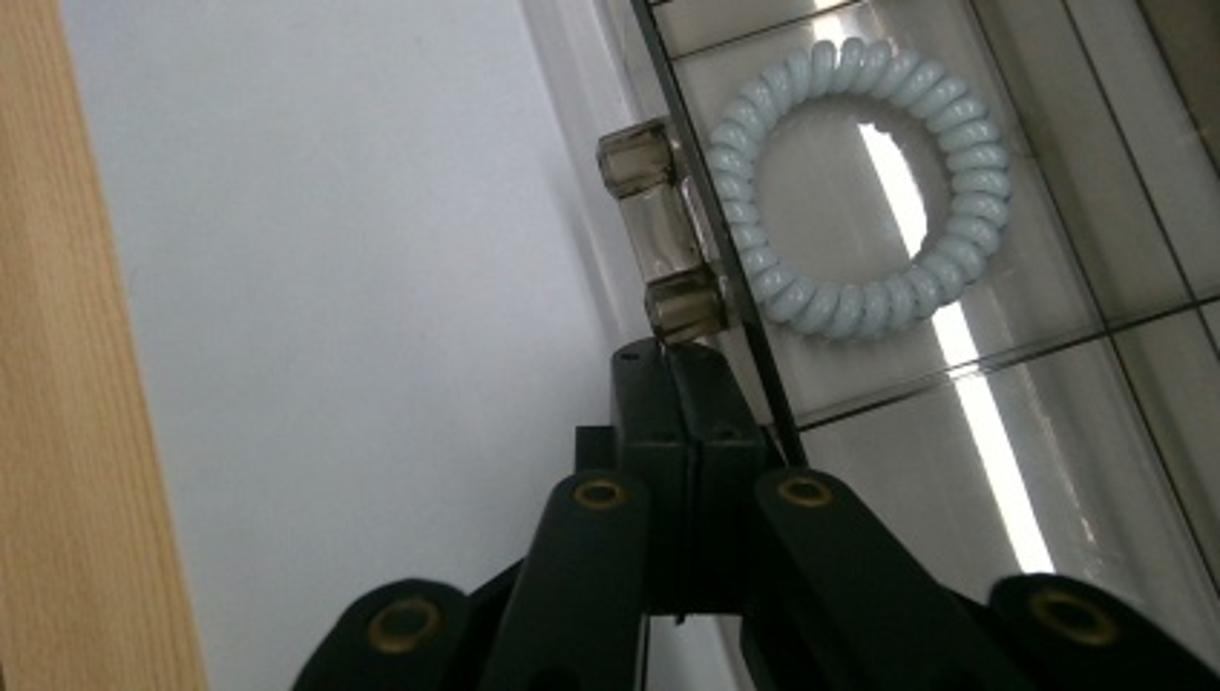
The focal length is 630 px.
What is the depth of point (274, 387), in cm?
11.1
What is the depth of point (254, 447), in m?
0.11
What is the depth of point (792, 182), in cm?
11.4
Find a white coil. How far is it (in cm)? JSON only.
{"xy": [870, 309], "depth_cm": 10.9}
